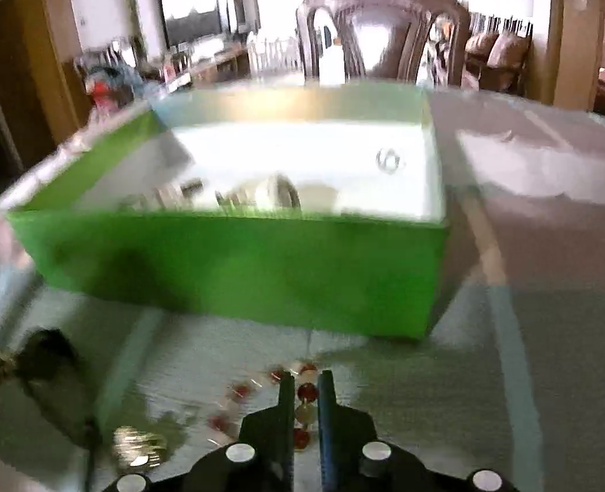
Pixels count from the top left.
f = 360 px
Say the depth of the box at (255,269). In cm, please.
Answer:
16.0 cm.
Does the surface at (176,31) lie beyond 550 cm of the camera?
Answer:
No.
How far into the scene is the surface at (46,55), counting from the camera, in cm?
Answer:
214.4 cm.
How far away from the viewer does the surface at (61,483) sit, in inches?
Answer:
4.6 in.
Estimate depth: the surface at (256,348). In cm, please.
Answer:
17.6 cm.
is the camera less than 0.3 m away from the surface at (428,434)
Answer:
Yes.
